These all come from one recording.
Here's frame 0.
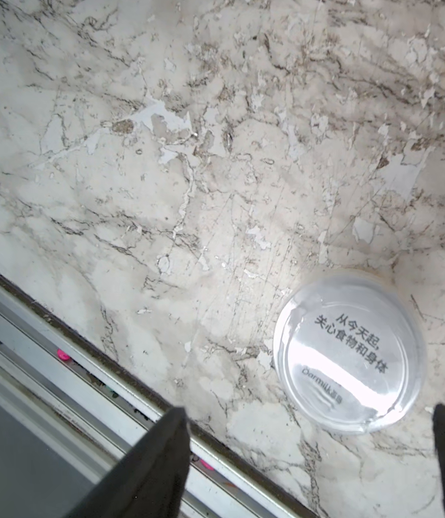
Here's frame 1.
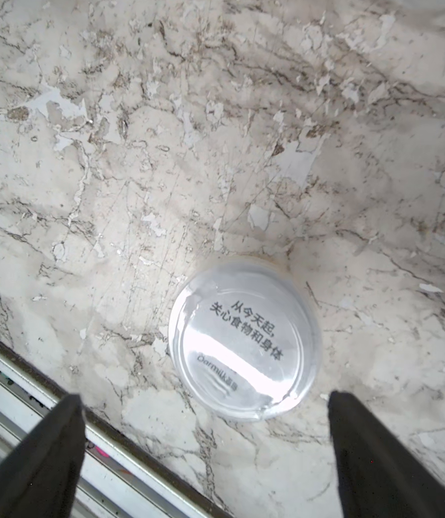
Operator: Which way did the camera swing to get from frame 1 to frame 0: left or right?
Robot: left
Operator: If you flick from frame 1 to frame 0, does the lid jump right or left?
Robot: right
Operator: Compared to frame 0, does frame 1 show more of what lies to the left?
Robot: no
